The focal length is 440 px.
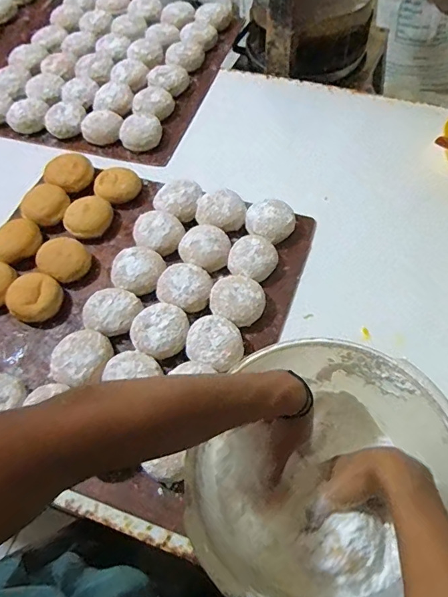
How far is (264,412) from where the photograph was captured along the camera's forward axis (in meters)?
0.39

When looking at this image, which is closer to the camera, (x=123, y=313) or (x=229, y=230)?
(x=123, y=313)

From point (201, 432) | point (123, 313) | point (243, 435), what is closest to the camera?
point (201, 432)

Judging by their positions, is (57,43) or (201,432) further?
(57,43)

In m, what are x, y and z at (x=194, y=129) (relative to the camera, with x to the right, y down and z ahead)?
(-0.064, -0.370, 0.979)

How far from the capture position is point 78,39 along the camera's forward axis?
44.35 inches

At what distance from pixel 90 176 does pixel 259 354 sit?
62.4 centimetres

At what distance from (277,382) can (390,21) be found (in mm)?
1548

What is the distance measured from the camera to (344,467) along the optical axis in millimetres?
409

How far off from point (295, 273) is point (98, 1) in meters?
0.98

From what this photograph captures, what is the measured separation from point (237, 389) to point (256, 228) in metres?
0.46

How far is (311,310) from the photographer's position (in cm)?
72.2

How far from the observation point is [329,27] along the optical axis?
104.0 cm

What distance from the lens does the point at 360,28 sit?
109.0 centimetres

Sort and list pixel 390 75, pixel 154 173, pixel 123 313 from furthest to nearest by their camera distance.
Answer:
pixel 390 75 > pixel 154 173 > pixel 123 313

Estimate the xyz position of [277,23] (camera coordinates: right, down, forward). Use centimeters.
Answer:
(11.9, -60.1, 98.6)

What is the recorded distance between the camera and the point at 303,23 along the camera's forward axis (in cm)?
98.5

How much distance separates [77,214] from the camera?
2.707 feet

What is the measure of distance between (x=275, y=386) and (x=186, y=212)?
19.40 inches

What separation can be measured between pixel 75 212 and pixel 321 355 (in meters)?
0.57

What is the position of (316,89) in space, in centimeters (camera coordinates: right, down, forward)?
(21.5, -48.1, 102.9)

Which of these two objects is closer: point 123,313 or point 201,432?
point 201,432

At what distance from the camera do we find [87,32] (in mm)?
1146
